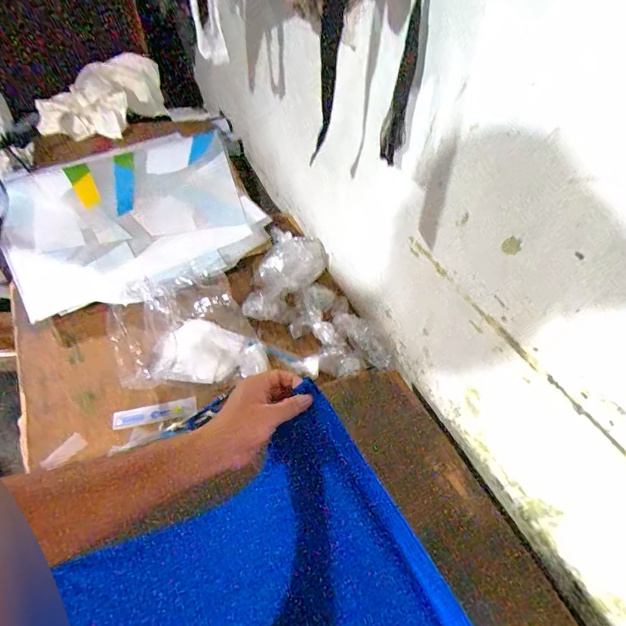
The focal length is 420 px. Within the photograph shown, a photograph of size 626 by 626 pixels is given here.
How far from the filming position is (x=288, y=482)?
1.587ft

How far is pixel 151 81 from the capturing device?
1212 mm

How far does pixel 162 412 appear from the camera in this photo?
2.284 ft

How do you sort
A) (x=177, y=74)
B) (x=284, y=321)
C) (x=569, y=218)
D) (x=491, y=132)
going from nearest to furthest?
(x=569, y=218)
(x=491, y=132)
(x=284, y=321)
(x=177, y=74)

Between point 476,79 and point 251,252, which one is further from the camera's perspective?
point 251,252

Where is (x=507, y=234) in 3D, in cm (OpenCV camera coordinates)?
(20.5, -8.3, 44.4)

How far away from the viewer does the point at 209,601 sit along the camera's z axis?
45.7 centimetres

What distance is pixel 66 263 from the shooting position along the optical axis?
0.846m

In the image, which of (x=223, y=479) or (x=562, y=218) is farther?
(x=223, y=479)

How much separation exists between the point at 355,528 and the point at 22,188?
93.8cm

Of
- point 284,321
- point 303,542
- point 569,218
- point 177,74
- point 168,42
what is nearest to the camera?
point 569,218

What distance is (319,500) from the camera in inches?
19.11

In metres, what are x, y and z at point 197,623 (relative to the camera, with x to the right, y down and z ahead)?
(-0.124, 0.332, 0.450)

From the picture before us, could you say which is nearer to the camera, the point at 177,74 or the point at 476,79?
the point at 476,79

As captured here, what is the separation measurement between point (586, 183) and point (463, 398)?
13.70 inches

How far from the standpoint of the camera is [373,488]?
19.19 inches

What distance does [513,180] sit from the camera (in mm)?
424

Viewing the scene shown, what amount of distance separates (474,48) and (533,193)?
157 mm

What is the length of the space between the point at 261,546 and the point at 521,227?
445 millimetres

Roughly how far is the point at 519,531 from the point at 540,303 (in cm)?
35.2

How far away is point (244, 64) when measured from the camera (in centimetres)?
101.0

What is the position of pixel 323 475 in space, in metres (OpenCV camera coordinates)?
(0.012, 0.188, 0.488)

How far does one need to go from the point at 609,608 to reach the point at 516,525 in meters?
0.130
